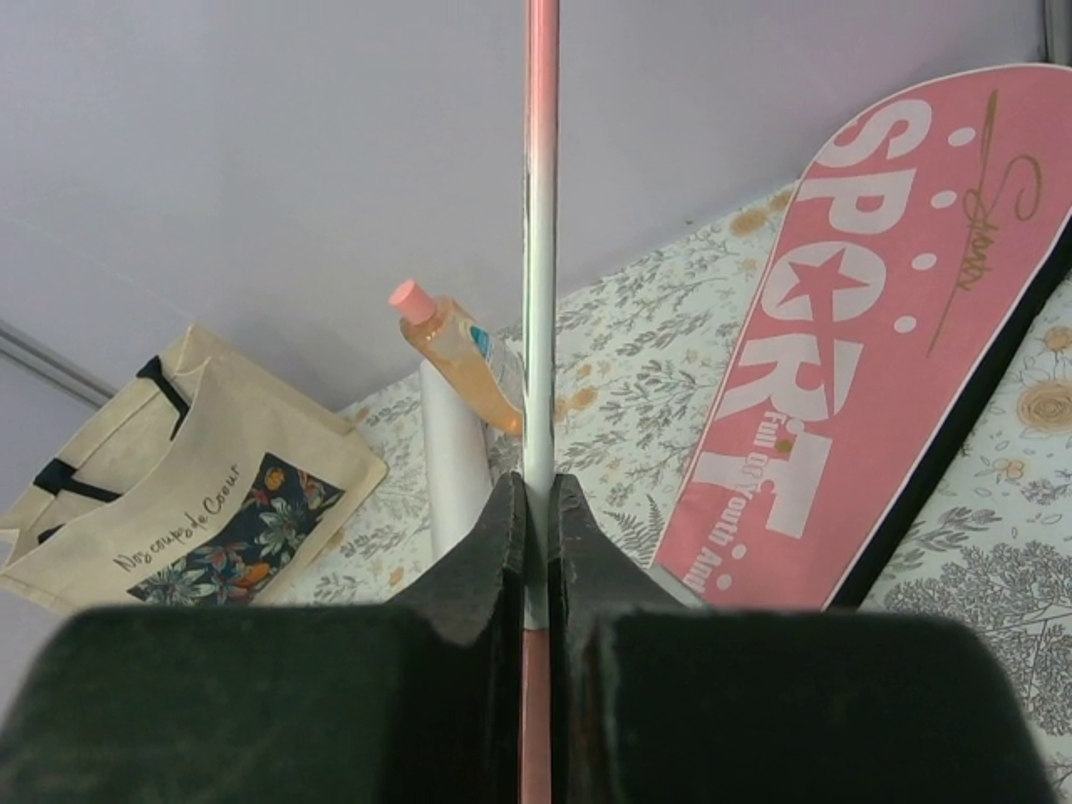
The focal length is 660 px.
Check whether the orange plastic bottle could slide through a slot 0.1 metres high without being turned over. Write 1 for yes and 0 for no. 0
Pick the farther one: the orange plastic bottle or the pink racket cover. orange plastic bottle
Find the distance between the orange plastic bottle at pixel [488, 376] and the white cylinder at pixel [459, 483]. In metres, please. 0.11
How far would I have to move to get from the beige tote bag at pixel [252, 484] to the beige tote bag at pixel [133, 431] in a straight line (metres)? 0.20
